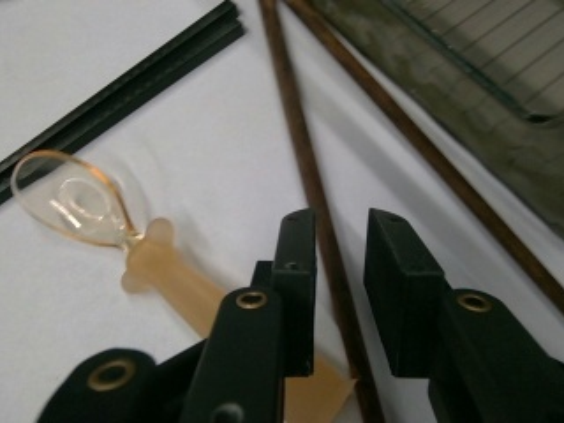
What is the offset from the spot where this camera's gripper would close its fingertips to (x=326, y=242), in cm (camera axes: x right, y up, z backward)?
(0.0, -0.4, -1.4)

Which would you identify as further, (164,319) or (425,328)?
(164,319)

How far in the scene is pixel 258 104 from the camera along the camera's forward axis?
0.149m

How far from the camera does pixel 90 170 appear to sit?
14.8cm

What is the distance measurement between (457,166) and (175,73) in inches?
4.50

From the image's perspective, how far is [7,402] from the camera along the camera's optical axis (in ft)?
0.391

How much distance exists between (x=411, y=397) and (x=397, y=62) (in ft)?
0.351

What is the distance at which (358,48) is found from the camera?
14.6cm

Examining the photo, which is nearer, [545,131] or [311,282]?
[311,282]

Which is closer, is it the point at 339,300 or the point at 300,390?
the point at 300,390

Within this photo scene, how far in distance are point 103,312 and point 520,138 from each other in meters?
0.136

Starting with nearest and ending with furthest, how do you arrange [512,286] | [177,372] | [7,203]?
[177,372], [512,286], [7,203]

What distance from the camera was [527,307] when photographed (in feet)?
0.360

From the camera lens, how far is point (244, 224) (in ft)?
0.433

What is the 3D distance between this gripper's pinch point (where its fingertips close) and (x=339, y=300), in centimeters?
2.3

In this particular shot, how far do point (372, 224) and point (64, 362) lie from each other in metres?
0.103

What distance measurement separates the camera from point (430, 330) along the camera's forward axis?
0.070m

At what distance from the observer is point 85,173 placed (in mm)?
147

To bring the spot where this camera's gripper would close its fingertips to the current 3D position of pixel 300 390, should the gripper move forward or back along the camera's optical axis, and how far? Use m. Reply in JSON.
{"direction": "back", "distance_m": 0.021}

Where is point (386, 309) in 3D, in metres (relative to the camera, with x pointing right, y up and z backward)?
(0.022, -0.020, -0.078)

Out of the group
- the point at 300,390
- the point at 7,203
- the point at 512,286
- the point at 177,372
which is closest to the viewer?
the point at 177,372

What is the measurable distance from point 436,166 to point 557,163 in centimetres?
3.8

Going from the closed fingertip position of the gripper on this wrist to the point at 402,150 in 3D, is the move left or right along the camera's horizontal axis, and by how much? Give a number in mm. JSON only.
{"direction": "right", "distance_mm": 28}

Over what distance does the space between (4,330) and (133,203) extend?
5.7 cm

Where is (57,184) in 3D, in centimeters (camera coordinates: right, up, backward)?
(-8.4, 1.0, -14.7)

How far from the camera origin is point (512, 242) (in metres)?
0.116

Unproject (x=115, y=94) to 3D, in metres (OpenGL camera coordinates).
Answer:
(-0.066, 0.047, -0.156)
